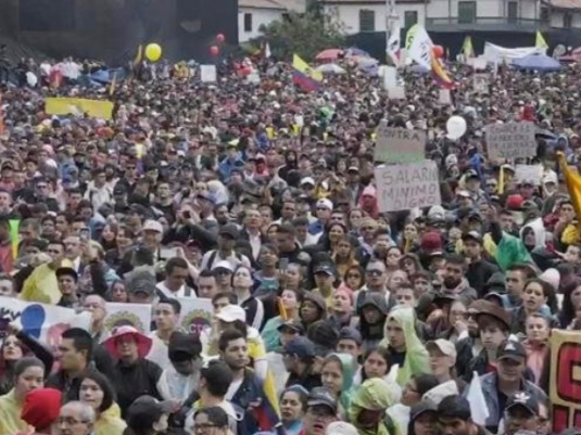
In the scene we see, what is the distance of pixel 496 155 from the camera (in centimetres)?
2211

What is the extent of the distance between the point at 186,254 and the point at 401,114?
62.8 feet

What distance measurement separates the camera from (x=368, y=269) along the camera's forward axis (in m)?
13.9

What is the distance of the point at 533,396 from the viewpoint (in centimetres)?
926

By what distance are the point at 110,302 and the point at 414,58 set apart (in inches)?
1193

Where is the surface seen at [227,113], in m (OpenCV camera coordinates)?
(-1.08, -1.78, 36.36)

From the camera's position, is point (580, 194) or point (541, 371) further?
point (541, 371)

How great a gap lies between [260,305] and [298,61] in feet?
95.0

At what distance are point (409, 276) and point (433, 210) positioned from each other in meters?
4.43

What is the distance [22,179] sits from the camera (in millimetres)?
22809

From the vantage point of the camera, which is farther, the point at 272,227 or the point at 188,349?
the point at 272,227

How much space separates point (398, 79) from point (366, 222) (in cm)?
2784

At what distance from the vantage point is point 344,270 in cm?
1494

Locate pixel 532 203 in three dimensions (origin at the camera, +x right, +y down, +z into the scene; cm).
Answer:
(220, -13, 1925)

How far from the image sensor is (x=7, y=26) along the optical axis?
4245 cm

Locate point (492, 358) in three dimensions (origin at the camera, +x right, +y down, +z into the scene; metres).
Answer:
(1.03, 0.72, 10.84)

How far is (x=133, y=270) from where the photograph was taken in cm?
1473

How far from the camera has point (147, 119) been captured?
34.2 m

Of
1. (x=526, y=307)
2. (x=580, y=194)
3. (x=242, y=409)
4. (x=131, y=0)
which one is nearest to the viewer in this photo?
(x=580, y=194)

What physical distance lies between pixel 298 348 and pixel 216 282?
2.85m

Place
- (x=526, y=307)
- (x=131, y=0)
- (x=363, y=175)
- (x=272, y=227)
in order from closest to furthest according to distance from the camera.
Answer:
(x=526, y=307) < (x=272, y=227) < (x=363, y=175) < (x=131, y=0)

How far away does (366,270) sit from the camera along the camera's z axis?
1419 centimetres
